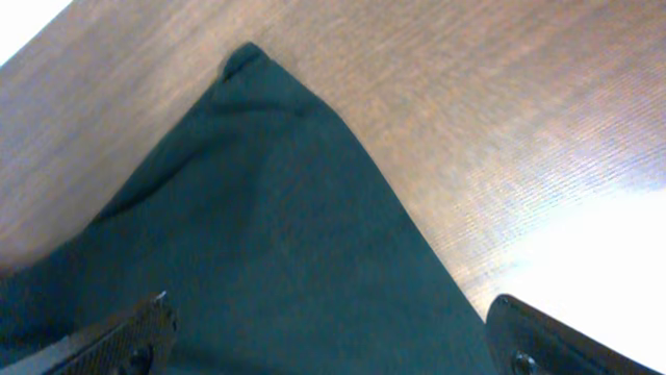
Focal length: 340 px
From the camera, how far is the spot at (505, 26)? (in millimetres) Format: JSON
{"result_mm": 241}
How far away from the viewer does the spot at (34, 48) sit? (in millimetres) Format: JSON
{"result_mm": 329}
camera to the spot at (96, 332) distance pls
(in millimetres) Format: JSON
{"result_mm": 67}
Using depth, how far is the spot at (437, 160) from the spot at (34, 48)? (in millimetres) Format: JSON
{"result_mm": 396}
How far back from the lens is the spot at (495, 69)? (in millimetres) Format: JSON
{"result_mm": 243}
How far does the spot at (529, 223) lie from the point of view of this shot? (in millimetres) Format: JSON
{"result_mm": 238}
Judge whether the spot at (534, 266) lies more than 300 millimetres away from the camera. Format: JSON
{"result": false}
